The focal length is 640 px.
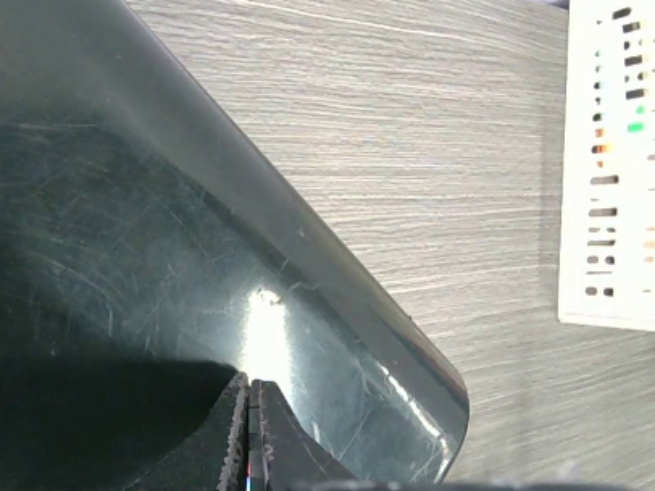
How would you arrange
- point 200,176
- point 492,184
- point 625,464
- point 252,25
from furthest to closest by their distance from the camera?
point 625,464, point 492,184, point 252,25, point 200,176

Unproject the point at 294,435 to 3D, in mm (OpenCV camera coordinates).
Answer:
(-5, 31, 103)

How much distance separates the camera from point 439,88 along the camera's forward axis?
43.7 cm

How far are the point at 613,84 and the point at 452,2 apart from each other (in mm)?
151

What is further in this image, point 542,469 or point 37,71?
point 542,469

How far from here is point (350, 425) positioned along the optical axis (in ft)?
0.598

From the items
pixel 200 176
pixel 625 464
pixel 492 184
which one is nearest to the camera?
pixel 200 176

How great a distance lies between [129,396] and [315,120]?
25.4 centimetres

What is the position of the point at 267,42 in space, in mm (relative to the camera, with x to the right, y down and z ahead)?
(-34, -110, 357)

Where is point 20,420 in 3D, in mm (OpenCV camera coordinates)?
(-71, 40, 137)

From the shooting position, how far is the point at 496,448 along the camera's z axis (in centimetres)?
48.2

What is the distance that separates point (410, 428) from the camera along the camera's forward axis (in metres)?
0.192

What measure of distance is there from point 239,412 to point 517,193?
0.409 meters

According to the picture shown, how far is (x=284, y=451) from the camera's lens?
0.311 ft

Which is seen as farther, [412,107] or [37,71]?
[412,107]

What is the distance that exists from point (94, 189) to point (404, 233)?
0.293m

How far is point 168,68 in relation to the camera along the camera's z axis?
16.3cm

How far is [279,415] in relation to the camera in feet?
0.374

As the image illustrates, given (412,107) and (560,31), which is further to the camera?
(560,31)

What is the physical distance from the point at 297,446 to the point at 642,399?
60.0 centimetres

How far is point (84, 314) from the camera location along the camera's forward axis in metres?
0.145

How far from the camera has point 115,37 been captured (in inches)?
5.93

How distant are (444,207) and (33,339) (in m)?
0.340
